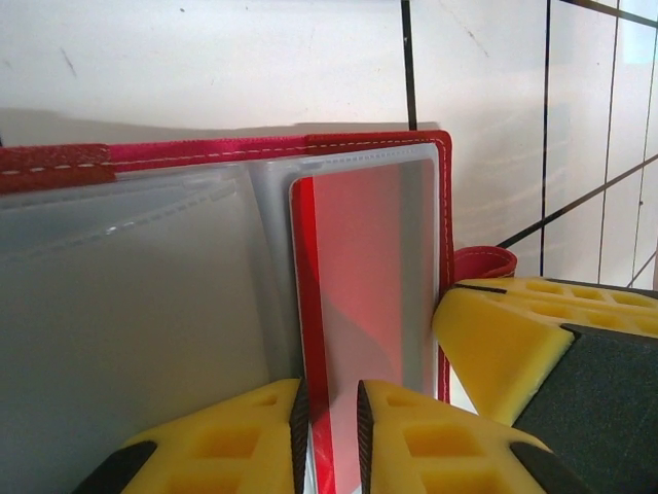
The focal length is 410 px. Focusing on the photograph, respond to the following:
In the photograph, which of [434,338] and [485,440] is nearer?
[485,440]

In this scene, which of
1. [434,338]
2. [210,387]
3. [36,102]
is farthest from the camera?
[434,338]

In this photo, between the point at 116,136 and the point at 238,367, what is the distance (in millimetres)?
50

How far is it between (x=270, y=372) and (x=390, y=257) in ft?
0.142

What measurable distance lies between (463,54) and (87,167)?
4.70 inches

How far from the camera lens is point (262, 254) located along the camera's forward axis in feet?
0.281

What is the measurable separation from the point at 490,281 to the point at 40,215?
4.78 inches

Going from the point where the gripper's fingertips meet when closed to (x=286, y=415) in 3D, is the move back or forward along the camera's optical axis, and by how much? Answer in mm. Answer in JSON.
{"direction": "back", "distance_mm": 21}

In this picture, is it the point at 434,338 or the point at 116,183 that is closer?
the point at 116,183

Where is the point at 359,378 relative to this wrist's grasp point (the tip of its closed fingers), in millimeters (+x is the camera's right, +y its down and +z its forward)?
(7, 0, 15)

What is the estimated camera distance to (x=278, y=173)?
8.5 centimetres

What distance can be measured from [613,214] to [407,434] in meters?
0.287

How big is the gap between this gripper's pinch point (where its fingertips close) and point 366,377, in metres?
0.020

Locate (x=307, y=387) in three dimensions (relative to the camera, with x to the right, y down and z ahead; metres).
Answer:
(-0.004, 0.031, 0.092)

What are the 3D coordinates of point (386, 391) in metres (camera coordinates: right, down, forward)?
(0.012, 0.029, 0.082)

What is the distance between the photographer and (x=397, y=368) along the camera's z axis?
121mm

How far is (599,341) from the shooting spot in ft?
0.303

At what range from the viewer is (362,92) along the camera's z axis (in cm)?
10.5

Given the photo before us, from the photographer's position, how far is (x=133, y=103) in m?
0.069

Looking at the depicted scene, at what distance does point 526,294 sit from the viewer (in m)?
0.120

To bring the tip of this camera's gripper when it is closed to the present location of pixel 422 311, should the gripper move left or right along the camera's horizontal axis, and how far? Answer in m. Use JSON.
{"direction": "right", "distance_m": 0.028}

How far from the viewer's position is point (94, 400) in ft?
0.218

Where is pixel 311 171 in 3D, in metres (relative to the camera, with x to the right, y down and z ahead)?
(-0.003, -0.017, 0.088)

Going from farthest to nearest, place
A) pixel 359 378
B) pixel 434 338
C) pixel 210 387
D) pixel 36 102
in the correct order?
1. pixel 434 338
2. pixel 359 378
3. pixel 210 387
4. pixel 36 102

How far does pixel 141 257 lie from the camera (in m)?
0.070

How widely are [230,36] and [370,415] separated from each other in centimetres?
7.7

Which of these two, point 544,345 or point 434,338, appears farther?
point 434,338
